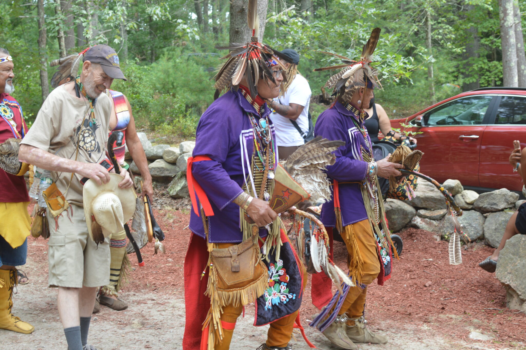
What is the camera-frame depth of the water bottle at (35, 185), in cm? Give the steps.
Edge pixels: (36, 166), (33, 198)
Physical span across the line of sight ≈ 22.9 cm
Apparent span = √((36 - 33)² + (198 - 166)²) = 32 px
Focal length ≈ 460 px
Depth = focal length · physical span / apparent span = 460 · 22.9 / 32 = 329.2 cm
